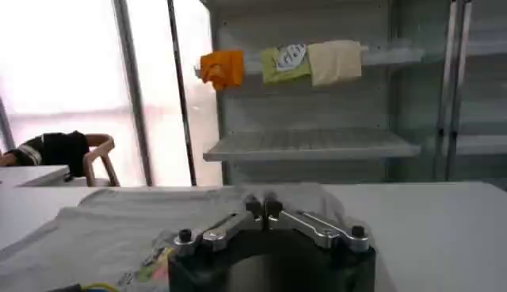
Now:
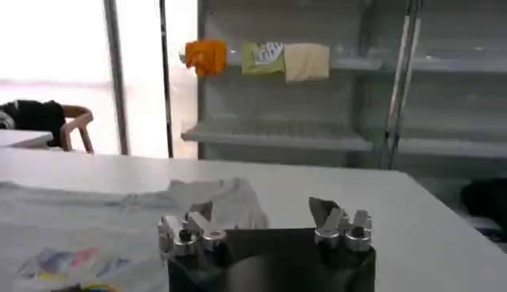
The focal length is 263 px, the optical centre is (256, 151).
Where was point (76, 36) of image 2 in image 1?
[94, 64]
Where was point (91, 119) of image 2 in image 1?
[113, 146]
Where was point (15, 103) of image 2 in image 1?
[41, 137]
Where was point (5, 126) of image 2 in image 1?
[33, 161]
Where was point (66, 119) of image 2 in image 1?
[90, 148]
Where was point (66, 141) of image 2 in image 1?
[89, 171]
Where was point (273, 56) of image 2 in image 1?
[297, 60]
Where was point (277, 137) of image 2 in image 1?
[308, 149]
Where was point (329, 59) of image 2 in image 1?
[360, 56]
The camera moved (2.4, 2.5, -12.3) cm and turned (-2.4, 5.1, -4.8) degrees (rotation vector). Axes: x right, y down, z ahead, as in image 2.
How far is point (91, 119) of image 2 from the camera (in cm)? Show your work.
In image 1: (113, 146)
Lens distortion: small
With the camera's turn undone = (113, 146) rotated by (2.4, -5.1, 4.8) degrees = (82, 121)
Disparity in x = 82 − 91 = -9 px, too small to triangulate
Depth ≈ 169.8 cm
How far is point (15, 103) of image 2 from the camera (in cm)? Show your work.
In image 1: (41, 137)
Lens distortion: small
With the camera's turn undone = (41, 137) rotated by (2.4, -5.1, 4.8) degrees = (0, 104)
Disparity in x = 0 − 15 = -15 px
Pixels from centre = 0 − 256 = -256 px
Depth = (focal length × move right − pixels from centre × move ahead) ÷ disparity = (263 × 2.4 − (-256) × (-12.3)) ÷ (-15) = (631.2 − 3148.8) ÷ (-15) = -2517.6 ÷ (-15) = 167.8 cm
